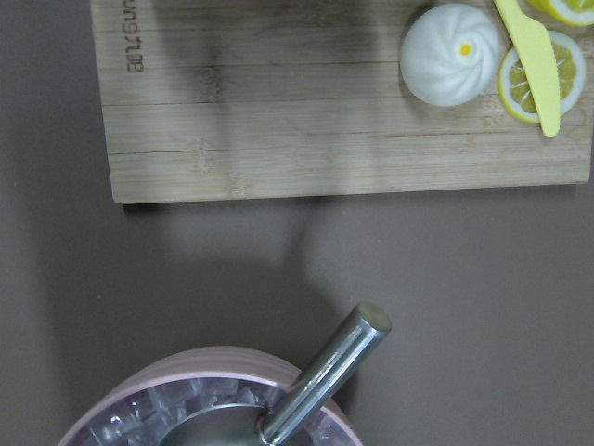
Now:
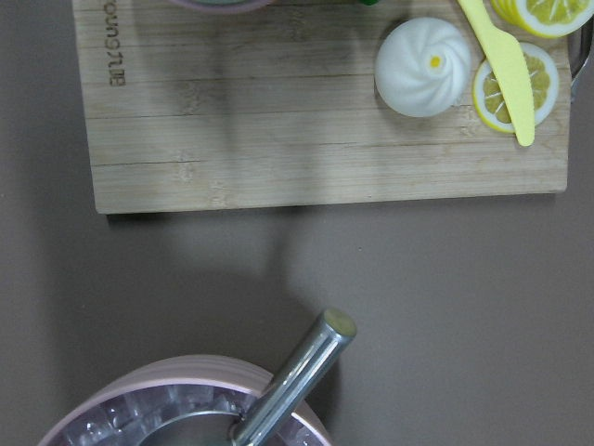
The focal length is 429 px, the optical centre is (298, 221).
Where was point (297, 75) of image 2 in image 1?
[320, 62]
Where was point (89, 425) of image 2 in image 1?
[113, 418]
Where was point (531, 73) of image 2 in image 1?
[558, 62]
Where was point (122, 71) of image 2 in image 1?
[139, 56]
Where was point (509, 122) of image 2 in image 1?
[534, 112]
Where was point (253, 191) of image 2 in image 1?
[274, 181]
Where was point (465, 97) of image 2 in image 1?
[491, 86]
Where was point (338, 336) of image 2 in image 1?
[373, 331]
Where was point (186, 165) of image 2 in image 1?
[205, 154]
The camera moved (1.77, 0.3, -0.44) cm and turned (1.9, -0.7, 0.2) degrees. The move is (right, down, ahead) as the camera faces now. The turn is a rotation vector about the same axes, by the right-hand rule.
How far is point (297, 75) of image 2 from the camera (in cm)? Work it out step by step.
In image 1: (320, 62)
Lens distortion: small
Without the rotation = (320, 62) rotated by (-1.9, 0.7, -0.2) degrees = (324, 78)
Shift in x = 324 - 297 = 27 px
Pixels from centre = 324 - 298 = 26 px
Depth = (focal length × move right - pixels from centre × move ahead) / shift = (429 × 1.77 - 26 × (-0.44)) / 27 = (759.33 - (-11.44)) / 27 = 770.77 / 27 = 28.5 cm
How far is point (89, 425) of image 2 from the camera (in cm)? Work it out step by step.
In image 1: (113, 418)
Lens distortion: small
Without the rotation = (113, 418) rotated by (-1.9, 0.7, -0.2) degrees = (117, 435)
Shift in x = 117 - 89 = 28 px
Pixels from centre = 117 - 298 = -181 px
Depth = (focal length × move right - pixels from centre × move ahead) / shift = (429 × 1.77 - (-181) × (-0.44)) / 28 = (759.33 - 79.64) / 28 = 679.69 / 28 = 24.3 cm
